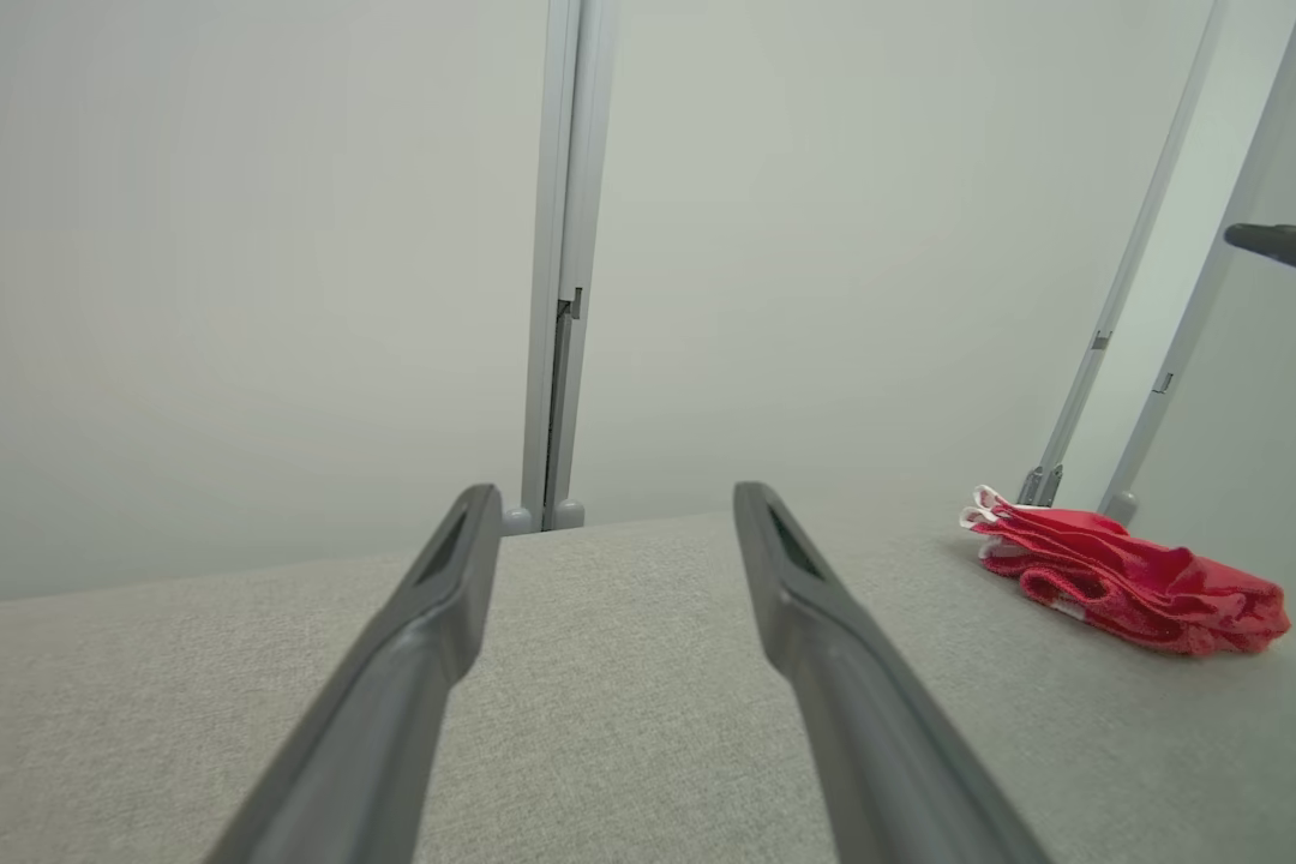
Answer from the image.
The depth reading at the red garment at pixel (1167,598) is 33 cm.
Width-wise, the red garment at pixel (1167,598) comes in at 6 cm.
